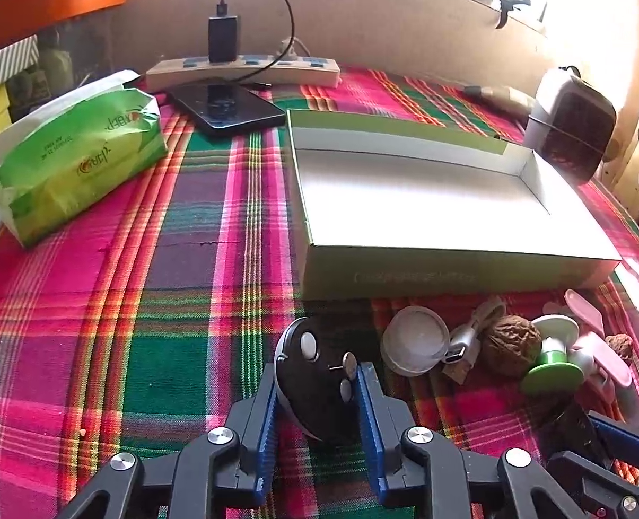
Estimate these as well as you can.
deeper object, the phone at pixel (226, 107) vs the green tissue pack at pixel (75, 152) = The phone.
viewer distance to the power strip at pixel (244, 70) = 35.8 centimetres.
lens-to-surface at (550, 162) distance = 30.4 centimetres.
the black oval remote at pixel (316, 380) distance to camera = 10.1 centimetres.
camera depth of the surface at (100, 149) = 17.3 centimetres.
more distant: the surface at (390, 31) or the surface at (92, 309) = The surface at (390, 31).
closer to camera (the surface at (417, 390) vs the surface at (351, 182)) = The surface at (417, 390).
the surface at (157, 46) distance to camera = 42.2 centimetres.
